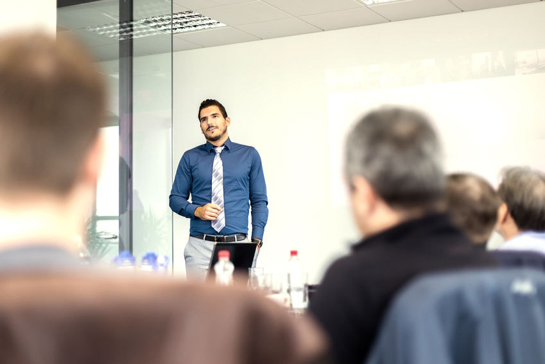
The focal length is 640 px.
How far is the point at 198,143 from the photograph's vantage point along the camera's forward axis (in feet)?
23.1

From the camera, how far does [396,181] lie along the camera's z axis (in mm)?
1232

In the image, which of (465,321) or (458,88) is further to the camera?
(458,88)

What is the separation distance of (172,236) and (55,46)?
3406 mm

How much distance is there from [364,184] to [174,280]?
29.1 inches

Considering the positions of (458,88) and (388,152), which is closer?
(388,152)

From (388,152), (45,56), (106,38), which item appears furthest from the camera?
(106,38)

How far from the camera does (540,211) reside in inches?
84.0

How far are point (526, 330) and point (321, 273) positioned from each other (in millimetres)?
5279

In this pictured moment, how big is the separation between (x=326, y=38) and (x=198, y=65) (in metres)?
1.50

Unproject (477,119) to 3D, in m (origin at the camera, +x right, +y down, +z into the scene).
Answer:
(1.89, -0.57, 5.93)

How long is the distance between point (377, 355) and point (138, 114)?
3.10 metres

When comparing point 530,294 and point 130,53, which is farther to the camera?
point 130,53

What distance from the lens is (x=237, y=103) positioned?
6.90m

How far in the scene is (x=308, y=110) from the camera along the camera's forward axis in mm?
6574

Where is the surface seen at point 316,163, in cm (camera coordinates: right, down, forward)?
(45, -19, 651)

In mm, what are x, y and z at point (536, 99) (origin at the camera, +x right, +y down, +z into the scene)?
(2361, -738, 5746)

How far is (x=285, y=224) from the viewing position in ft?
21.5

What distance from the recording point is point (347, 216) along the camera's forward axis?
6328mm

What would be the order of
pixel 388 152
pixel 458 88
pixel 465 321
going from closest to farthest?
pixel 465 321
pixel 388 152
pixel 458 88

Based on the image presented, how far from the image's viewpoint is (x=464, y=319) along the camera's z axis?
1.03m

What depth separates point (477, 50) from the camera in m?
5.95

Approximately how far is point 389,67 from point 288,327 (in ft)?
19.4
